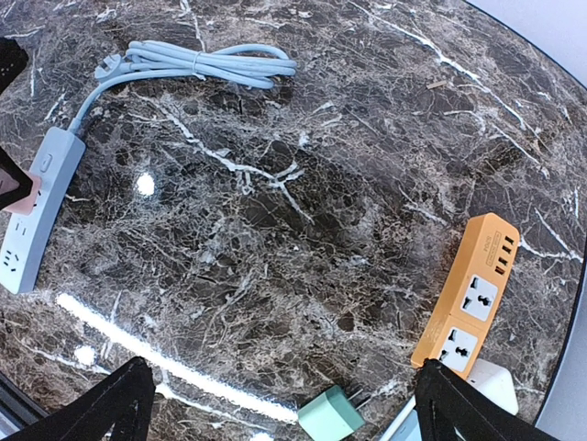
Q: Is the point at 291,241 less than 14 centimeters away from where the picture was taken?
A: No.
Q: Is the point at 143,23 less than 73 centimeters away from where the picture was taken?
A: Yes.
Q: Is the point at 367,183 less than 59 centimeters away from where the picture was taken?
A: Yes.
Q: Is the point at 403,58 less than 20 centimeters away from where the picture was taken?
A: No.
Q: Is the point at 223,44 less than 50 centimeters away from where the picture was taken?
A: Yes.
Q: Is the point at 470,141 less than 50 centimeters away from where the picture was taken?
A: Yes.
